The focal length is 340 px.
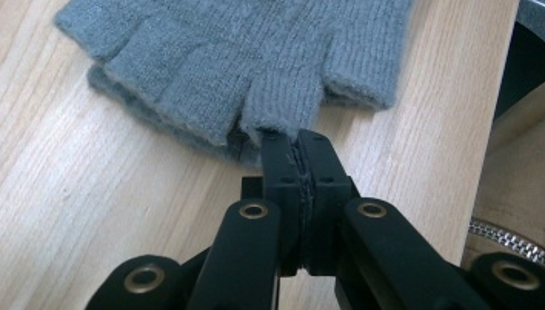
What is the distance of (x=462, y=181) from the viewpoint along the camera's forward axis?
0.142 m

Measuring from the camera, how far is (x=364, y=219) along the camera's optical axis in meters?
0.073

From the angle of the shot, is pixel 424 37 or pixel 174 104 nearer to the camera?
pixel 174 104

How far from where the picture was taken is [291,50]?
0.464ft

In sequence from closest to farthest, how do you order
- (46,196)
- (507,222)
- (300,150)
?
(300,150) → (46,196) → (507,222)

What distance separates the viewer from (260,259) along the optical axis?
6.1 centimetres

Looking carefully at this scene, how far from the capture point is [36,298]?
4.52 inches

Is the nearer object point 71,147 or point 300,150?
point 300,150

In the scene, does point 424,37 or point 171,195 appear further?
point 424,37

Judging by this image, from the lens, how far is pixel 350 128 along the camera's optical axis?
143 millimetres

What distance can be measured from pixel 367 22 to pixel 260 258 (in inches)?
4.92

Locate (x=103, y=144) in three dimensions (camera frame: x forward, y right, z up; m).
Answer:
(0.131, -0.067, 0.004)

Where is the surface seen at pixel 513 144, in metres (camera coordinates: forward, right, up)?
(0.173, 0.125, 0.006)

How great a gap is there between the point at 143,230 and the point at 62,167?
4.0 centimetres

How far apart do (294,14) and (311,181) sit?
9.0cm

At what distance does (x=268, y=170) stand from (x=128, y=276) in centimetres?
4.3

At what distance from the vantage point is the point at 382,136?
144 millimetres

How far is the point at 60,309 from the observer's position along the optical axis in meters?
0.115

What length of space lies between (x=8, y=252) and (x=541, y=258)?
0.687 ft

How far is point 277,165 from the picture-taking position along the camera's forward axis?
0.299 feet

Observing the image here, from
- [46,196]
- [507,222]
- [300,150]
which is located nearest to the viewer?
[300,150]

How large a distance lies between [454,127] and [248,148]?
0.092m

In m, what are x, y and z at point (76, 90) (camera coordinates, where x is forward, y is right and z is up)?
(0.136, -0.080, 0.026)
